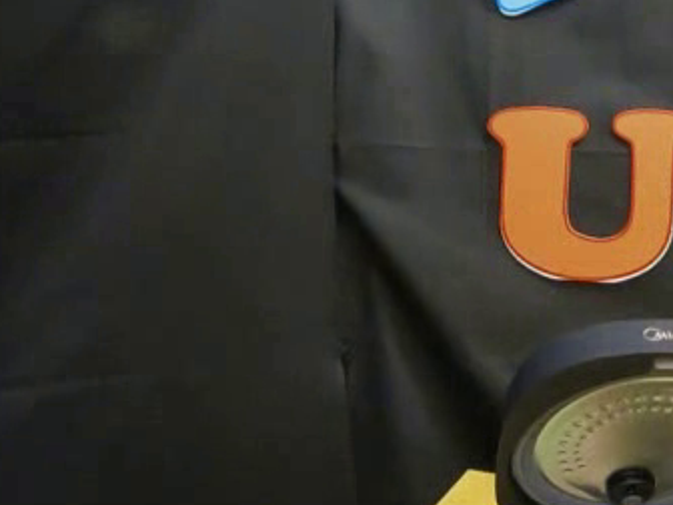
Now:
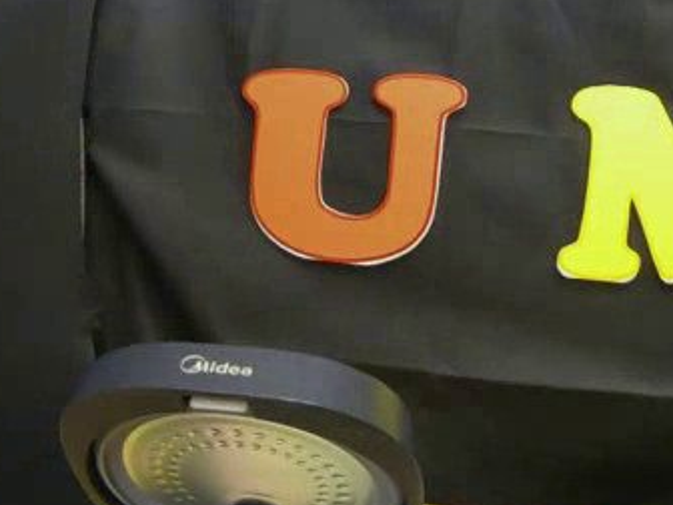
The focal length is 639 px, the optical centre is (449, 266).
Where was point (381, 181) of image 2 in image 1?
[624, 206]
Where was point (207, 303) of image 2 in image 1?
[459, 323]
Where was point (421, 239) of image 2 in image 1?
[662, 256]
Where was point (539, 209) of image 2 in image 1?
out of view
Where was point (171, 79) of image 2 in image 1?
[414, 116]
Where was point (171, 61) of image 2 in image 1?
[414, 98]
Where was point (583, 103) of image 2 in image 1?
out of view
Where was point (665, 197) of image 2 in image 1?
out of view
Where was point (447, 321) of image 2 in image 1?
out of view
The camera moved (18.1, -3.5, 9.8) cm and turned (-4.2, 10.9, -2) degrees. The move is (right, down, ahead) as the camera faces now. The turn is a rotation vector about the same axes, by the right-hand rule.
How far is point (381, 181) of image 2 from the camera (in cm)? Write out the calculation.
Same point in image 1: (624, 206)
Lens distortion: too large to triangulate
Depth by eye ≈ 85.5 cm
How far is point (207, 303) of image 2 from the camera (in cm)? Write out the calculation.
Same point in image 1: (459, 323)
Lens distortion: too large to triangulate
Depth by eye ≈ 87.5 cm
